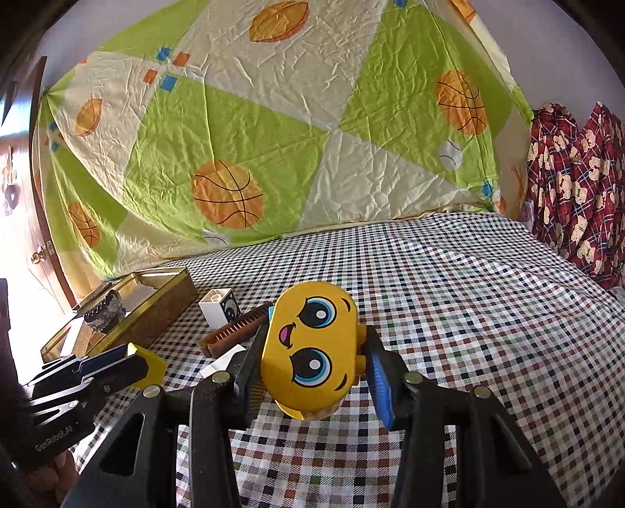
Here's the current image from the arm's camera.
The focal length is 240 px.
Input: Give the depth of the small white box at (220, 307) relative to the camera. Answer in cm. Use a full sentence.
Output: Along the camera's viewing axis, the small white box at (220, 307) is 24.5 cm out.
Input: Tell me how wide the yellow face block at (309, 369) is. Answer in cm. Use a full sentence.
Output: To fit around the yellow face block at (309, 369), the fingers should spread 3.9 cm.
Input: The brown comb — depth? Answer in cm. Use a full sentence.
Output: From the viewpoint of this photo, the brown comb is 23.9 cm away.
